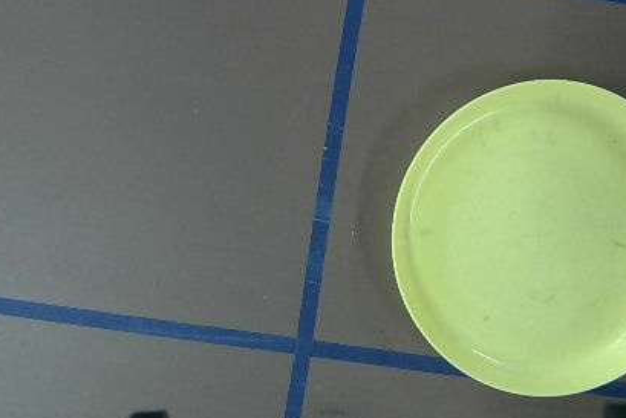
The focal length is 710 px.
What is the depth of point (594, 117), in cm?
41.9
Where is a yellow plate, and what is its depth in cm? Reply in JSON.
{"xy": [548, 236], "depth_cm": 42.5}
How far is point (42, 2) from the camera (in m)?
0.409
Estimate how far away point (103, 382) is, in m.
0.418
